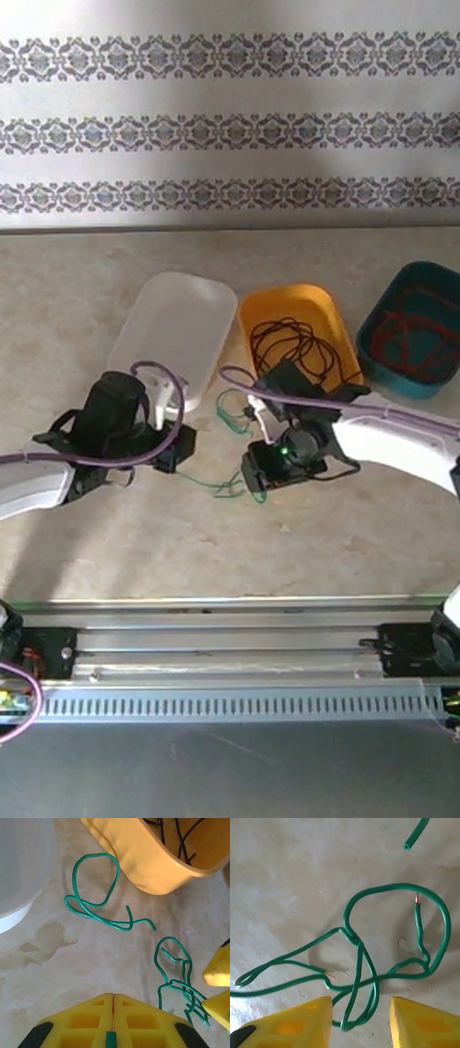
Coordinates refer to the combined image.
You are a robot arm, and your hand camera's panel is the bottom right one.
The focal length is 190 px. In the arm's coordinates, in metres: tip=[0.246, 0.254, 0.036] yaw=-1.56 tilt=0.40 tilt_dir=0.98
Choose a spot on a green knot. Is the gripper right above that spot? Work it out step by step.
Green knot: at (360, 943)
Where the gripper would land: (373, 984)
Offset right in the picture ≈ -0.009 m
Offset up in the picture ≈ 0.025 m
Picture right, in the arm's axes = (cos(yaw), sin(yaw)) = (cos(-1.56), sin(-1.56)) = (0.011, -1.000)
Picture up, in the arm's axes = (-sin(yaw), cos(yaw)) = (1.000, 0.011)
Move = offset right · picture right + offset up · picture up = -0.009 · (0.011, -1.000) + 0.025 · (1.000, 0.011) = (0.025, 0.009) m
Goal = tip + move = (0.246, 0.254) + (0.025, 0.009) = (0.271, 0.263) m
Length of the move = √(0.025² + 0.009²) = 0.027 m
Lined up (within 0.02 m)? 0.027 ≥ 0.02, so no
